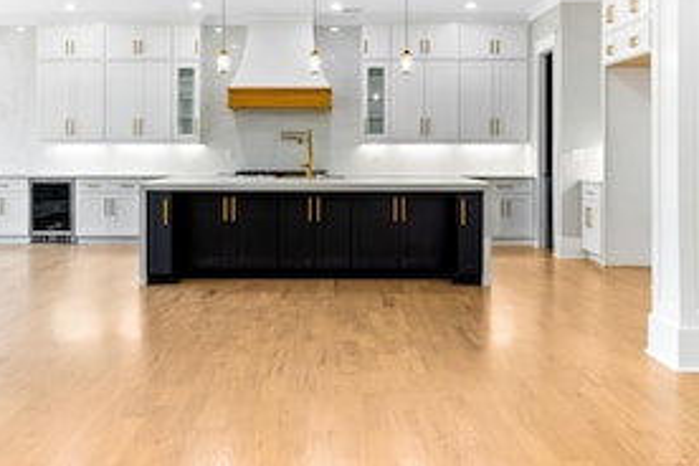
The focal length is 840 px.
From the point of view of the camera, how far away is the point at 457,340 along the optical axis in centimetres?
502

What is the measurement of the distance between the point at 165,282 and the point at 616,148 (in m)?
4.59

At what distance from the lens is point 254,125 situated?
1060 centimetres

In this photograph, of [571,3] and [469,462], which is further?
[571,3]

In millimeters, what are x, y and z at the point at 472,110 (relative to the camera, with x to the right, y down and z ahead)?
(1498, -1525, 10246)

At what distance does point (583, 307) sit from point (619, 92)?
309cm

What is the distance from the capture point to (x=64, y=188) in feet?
33.5

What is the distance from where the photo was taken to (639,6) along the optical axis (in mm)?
7278

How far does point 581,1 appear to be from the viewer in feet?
29.0

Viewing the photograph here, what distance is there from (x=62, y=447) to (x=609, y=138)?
21.8 ft

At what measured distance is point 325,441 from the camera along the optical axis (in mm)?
3216

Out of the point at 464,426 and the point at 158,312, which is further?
the point at 158,312

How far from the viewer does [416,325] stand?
544 cm

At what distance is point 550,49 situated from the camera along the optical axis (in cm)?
947

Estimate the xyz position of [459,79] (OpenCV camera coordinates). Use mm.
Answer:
(1347, -1900, 10229)

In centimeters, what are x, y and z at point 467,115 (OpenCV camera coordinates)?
(144, -146, 1025)

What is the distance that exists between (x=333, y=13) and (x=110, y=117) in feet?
10.1

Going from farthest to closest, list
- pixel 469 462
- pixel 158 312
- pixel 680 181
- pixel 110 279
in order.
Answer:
pixel 110 279
pixel 158 312
pixel 680 181
pixel 469 462

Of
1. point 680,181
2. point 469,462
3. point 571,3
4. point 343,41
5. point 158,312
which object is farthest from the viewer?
point 343,41

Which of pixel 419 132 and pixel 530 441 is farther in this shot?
pixel 419 132

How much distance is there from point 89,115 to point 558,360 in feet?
24.6

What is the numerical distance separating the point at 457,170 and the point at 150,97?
397cm

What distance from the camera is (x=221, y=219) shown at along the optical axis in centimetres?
736
